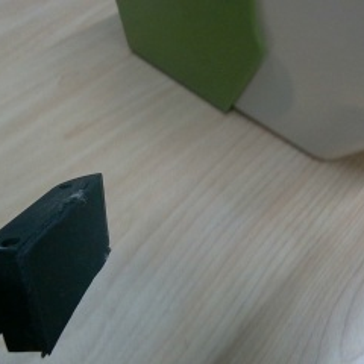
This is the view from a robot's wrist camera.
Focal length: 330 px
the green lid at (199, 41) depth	22 cm
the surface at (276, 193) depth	20 cm
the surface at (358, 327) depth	16 cm
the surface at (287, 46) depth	17 cm
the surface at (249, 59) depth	19 cm
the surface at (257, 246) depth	19 cm
